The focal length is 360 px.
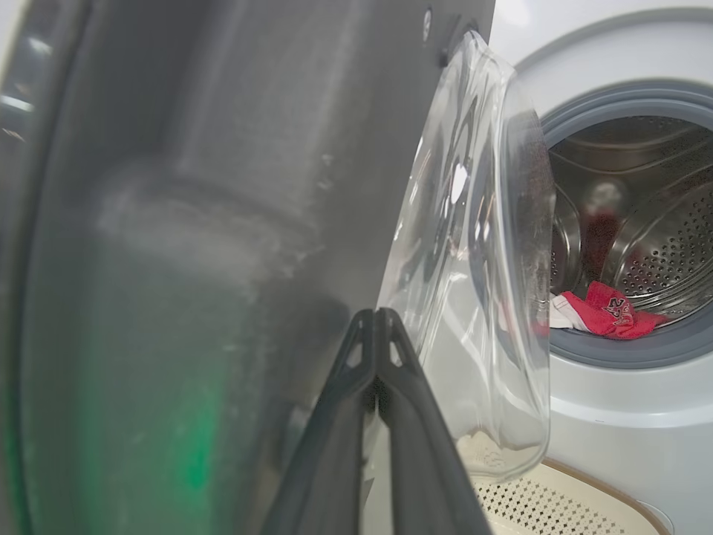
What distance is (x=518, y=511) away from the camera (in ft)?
1.745

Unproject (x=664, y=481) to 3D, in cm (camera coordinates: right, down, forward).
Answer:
(40.1, 27.8, 42.1)

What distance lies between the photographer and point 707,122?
0.313 m

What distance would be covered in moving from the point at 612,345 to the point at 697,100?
0.286 metres

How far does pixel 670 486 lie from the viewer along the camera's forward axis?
1.370ft

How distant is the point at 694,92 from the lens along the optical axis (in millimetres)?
307

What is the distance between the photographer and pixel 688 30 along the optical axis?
0.951ft

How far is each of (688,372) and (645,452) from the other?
0.124 m

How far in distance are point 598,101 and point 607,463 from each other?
46.6 cm

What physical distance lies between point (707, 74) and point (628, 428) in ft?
1.332

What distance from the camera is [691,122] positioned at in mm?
325

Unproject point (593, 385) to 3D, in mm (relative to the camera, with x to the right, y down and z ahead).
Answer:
(318, 158, 458)

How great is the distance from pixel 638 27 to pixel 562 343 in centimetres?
36.2

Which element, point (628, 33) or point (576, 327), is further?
point (576, 327)

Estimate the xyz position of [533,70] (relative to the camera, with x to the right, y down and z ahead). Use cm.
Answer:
(18.1, -20.1, 36.4)

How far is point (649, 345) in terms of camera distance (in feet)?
1.379

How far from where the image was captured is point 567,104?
0.368 meters

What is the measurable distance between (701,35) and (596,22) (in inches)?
3.37

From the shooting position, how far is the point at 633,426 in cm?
42.9

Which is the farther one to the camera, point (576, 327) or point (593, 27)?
point (576, 327)
